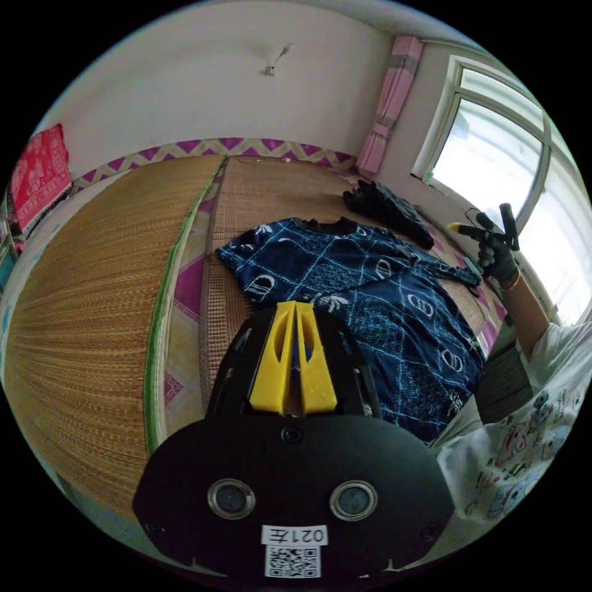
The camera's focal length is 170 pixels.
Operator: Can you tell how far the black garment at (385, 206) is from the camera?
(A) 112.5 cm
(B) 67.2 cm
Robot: (B)
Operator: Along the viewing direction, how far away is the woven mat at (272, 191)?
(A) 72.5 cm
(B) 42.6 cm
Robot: (A)
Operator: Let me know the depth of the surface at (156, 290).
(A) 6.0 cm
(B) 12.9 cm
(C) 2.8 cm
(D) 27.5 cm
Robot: (D)
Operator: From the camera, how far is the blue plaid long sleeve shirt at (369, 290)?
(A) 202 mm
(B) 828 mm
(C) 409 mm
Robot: (C)
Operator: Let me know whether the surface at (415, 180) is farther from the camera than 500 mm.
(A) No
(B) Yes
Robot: (B)
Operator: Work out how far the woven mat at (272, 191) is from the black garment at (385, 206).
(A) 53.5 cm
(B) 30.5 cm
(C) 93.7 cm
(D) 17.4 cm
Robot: (A)
